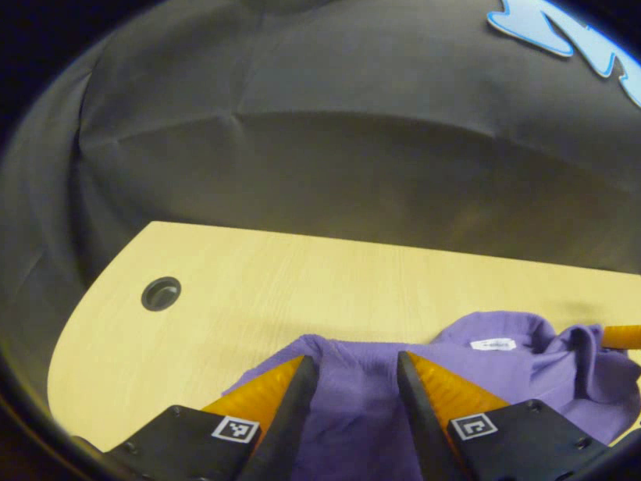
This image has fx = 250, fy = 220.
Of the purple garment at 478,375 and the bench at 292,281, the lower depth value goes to the purple garment.
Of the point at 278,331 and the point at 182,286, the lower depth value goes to the point at 278,331.
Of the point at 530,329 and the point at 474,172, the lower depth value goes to the point at 530,329.
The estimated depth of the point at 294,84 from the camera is 22.0 cm.
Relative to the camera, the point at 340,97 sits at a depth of 22.2 cm.
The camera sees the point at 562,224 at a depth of 23.1 cm.
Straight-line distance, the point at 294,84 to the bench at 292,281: 25.2 cm.
